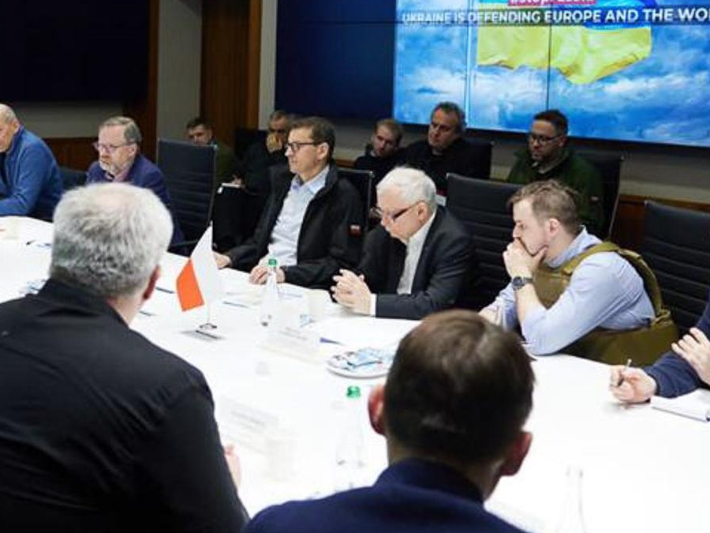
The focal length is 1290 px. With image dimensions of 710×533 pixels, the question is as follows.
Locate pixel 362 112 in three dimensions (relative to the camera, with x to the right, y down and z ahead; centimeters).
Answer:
(5, -102, 860)

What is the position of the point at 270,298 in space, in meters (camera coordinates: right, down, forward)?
(-0.24, 0.09, 3.77)

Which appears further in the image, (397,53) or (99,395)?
(397,53)

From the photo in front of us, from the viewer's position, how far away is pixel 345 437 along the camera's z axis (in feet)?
8.69

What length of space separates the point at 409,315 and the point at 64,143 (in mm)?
6402

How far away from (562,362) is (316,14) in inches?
224

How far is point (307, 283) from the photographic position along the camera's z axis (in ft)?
16.9

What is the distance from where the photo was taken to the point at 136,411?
71.9 inches

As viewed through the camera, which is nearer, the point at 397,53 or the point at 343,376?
the point at 343,376

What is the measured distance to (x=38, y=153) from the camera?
639 centimetres

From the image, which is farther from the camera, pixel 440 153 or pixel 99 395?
pixel 440 153

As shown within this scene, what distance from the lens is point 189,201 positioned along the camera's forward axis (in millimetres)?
6437

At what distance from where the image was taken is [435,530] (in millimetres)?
1343

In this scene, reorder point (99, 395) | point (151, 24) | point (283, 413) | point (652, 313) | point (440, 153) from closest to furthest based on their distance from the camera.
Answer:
point (99, 395) < point (283, 413) < point (652, 313) < point (440, 153) < point (151, 24)

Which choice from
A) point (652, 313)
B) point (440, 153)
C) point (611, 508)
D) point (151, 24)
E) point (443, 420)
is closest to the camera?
point (443, 420)

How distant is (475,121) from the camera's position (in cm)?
797

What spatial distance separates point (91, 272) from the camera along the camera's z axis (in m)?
2.10

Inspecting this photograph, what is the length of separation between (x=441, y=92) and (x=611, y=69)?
1218 mm

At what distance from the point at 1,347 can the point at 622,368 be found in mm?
1737

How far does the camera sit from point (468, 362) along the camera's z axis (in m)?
1.45

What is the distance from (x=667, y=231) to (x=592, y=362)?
45.2 inches

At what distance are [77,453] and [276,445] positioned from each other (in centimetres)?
72

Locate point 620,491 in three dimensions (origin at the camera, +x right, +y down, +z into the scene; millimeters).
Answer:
(497, 424, 2515)
